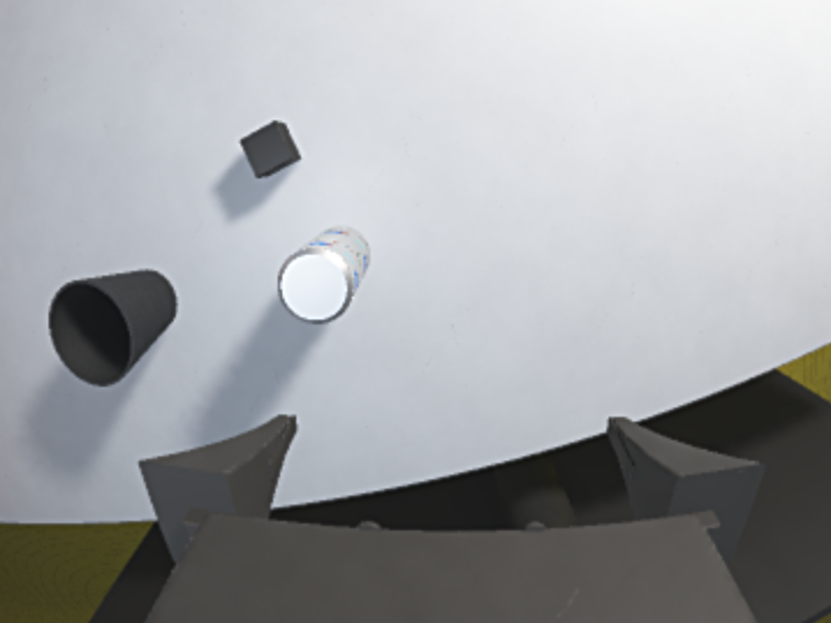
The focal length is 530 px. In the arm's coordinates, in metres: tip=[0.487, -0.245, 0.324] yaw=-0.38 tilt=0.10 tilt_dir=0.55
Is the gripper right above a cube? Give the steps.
Cube: pixel (269, 149)
Going straight down, the gripper lands at: (430, 250)
Gap right in the picture ≈ -0.136 m
Gap up in the picture ≈ 0.093 m
Picture right, in the arm's axes = (cos(yaw), sin(yaw)) = (cos(-0.38), sin(-0.38)) = (0.929, -0.371)
Picture up, in the arm's axes = (-sin(yaw), cos(yaw)) = (0.371, 0.929)
Move = gap right × picture right + gap up × picture up = -0.136 × (0.929, -0.371) + 0.093 × (0.371, 0.929) = (-0.092, 0.137) m
Goal = tip + move = (0.487, -0.245) + (-0.092, 0.137) = (0.395, -0.108) m
Length of the move = √((-0.092)² + 0.137²) = 0.165 m
Lined up (within 0.02 m)? 0.165 ≥ 0.02, so no
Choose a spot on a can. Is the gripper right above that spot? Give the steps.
Can: pixel (325, 274)
Going straight down, the gripper lands at: (430, 250)
Gap right in the picture ≈ -0.072 m
Gap up in the picture ≈ 0.007 m, after correcting for the viewing angle (in raw pixels, the point is below the landing spot)
Picture right, in the arm's axes = (cos(yaw), sin(yaw)) = (cos(-0.38), sin(-0.38)) = (0.929, -0.371)
Picture up, in the arm's axes = (-sin(yaw), cos(yaw)) = (0.371, 0.929)
Move = gap right × picture right + gap up × picture up = -0.072 × (0.929, -0.371) + 0.007 × (0.371, 0.929) = (-0.064, 0.033) m
Goal = tip + move = (0.487, -0.245) + (-0.064, 0.033) = (0.423, -0.212) m
Length of the move = √((-0.064)² + 0.033²) = 0.072 m
Lined up (within 0.02 m)? 0.072 ≥ 0.02, so no
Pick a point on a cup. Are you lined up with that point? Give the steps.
Cup: pixel (103, 327)
Going straight down, the gripper lands at: (430, 250)
Gap right in the picture ≈ -0.315 m
Gap up in the picture ≈ -0.064 m
Picture right, in the arm's axes = (cos(yaw), sin(yaw)) = (cos(-0.38), sin(-0.38)) = (0.929, -0.371)
Picture up, in the arm's axes = (-sin(yaw), cos(yaw)) = (0.371, 0.929)
Move = gap right × picture right + gap up × picture up = -0.315 × (0.929, -0.371) + (-0.064) × (0.371, 0.929) = (-0.316, 0.057) m
Goal = tip + move = (0.487, -0.245) + (-0.316, 0.057) = (0.171, -0.188) m
Length of the move = √((-0.316)² + 0.057²) = 0.321 m
Lined up (within 0.02 m)? 0.321 ≥ 0.02, so no
